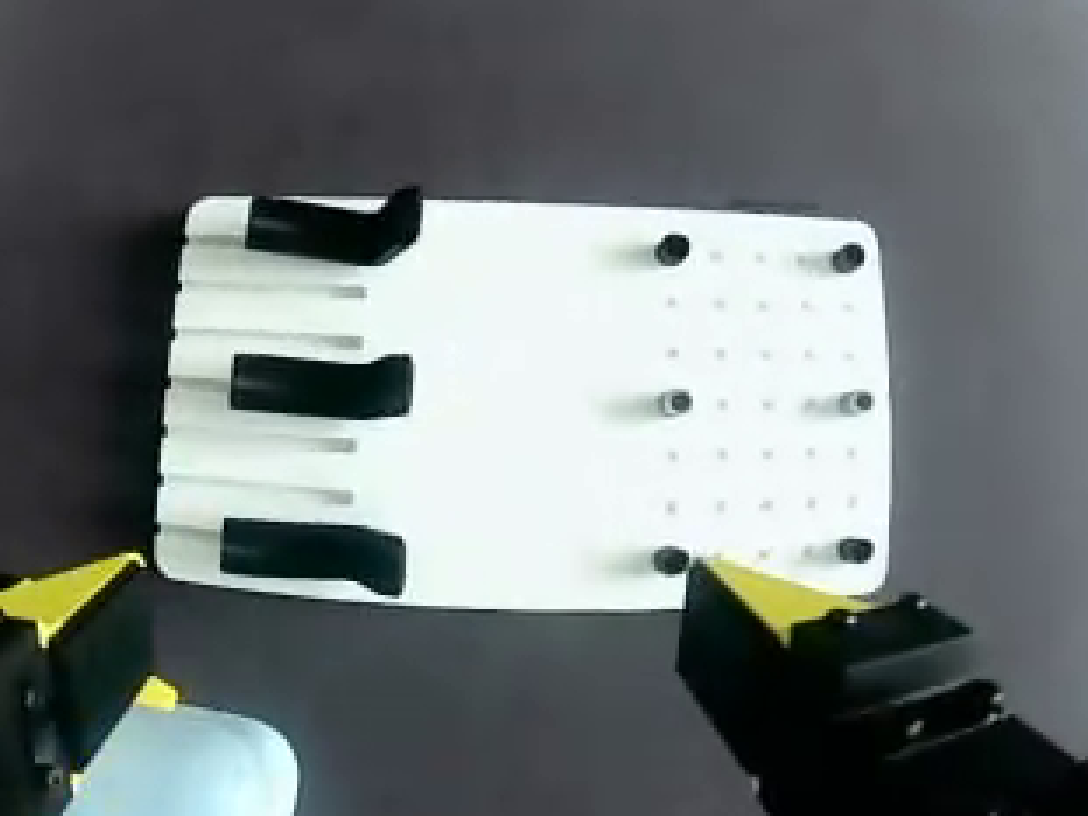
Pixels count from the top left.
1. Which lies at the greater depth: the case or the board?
The board is further away.
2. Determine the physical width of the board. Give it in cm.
Probably around 15.8 cm.
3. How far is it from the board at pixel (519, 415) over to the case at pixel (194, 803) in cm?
The distance is about 20.1 cm.
